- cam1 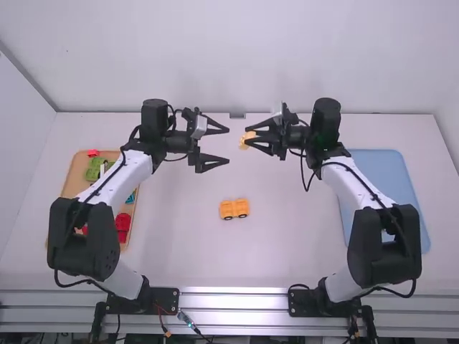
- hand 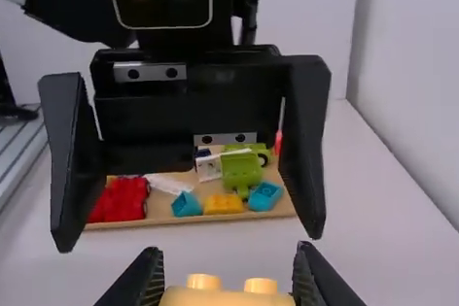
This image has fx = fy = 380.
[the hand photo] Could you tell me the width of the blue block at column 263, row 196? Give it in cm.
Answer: 3.9 cm
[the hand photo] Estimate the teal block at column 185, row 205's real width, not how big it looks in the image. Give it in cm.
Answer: 4.2 cm
